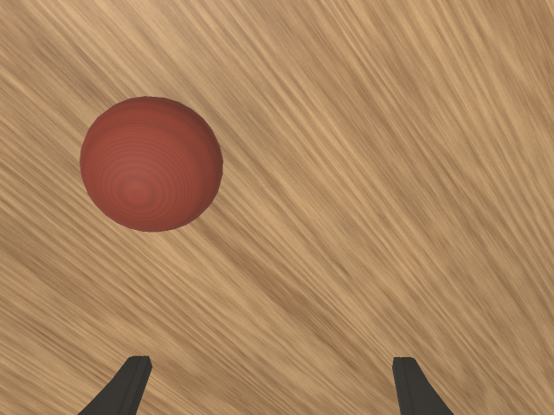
In this picture, how far from the camera is the ball at (x=151, y=163) (inches)? Return JSON.
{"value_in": 4.3}

Estimate depth: the point at (x=235, y=250). Answer in inches. Return JSON.
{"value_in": 6.6}

Out of the point at (x=174, y=111) and the point at (x=490, y=333), which one is the farther away? Return JSON.
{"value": "point at (x=490, y=333)"}

I want the one farther from the camera, the point at (x=332, y=232) or the point at (x=44, y=376). Return JSON.
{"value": "point at (x=44, y=376)"}

Estimate the real-world distance between the point at (x=332, y=232) and the ball at (x=151, y=163). Answer in inches. Return JSON.
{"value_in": 3.1}

